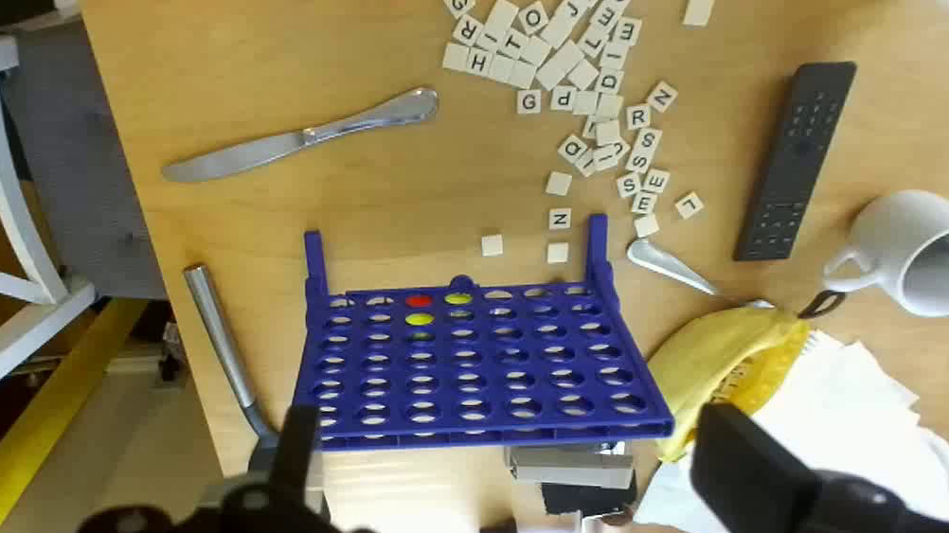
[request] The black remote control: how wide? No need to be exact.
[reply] 2 inches
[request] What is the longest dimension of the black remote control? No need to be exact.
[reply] 7 inches
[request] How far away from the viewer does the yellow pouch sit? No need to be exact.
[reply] 27 inches
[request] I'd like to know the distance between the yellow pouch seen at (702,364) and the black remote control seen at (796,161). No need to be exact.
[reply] 8 inches
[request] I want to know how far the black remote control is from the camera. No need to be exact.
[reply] 23 inches
